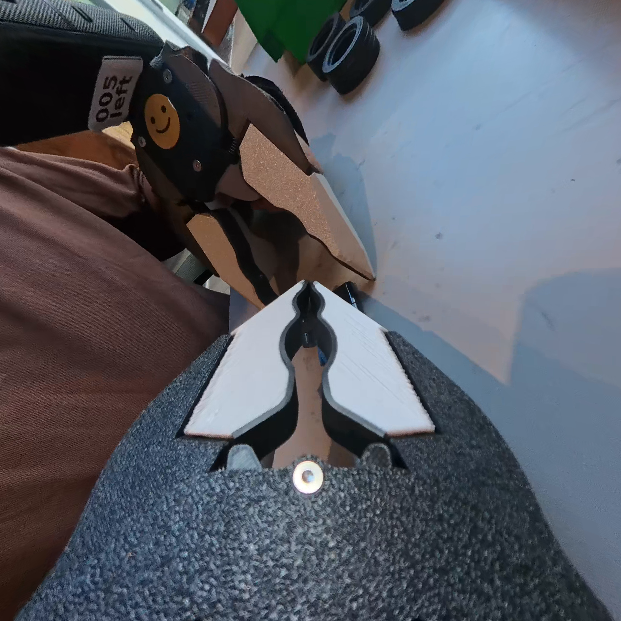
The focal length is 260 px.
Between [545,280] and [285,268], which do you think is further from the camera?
[285,268]

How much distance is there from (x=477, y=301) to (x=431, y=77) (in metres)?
0.148

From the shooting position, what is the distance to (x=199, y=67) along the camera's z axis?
131mm

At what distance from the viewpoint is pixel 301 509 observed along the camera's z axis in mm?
47

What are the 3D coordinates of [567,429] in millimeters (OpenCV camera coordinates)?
(81, 38, 82)

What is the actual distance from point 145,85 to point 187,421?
177mm

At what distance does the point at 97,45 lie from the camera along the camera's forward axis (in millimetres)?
106

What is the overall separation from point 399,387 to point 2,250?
32.2 cm

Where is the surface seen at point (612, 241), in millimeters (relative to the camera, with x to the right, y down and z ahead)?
(100, -23, 86)

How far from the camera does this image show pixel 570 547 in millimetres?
76

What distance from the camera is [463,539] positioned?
4.4cm

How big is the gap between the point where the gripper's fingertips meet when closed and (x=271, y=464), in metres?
0.122

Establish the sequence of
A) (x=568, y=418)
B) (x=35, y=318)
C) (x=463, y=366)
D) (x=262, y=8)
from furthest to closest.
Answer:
1. (x=262, y=8)
2. (x=35, y=318)
3. (x=463, y=366)
4. (x=568, y=418)

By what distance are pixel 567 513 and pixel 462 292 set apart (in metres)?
0.079

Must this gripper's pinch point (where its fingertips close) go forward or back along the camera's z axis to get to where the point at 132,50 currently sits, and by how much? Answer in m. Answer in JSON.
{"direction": "back", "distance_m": 0.029}

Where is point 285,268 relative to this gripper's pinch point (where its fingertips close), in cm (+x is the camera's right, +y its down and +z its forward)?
(-2.1, -2.2, 7.0)

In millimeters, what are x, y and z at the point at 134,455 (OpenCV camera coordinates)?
(-40, 33, 59)

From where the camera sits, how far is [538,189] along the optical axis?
105 millimetres

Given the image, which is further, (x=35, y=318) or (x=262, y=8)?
(x=262, y=8)

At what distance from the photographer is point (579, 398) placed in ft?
0.269

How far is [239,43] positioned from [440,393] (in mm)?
877

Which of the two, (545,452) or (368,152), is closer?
(545,452)

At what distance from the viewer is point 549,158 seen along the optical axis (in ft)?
0.344

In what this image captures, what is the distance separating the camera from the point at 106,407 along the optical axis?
0.210 meters

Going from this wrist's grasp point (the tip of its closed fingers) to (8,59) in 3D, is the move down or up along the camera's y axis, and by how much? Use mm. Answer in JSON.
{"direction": "up", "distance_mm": 66}

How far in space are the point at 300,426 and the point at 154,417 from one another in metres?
0.114

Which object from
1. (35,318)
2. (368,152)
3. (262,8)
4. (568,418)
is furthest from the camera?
(262,8)
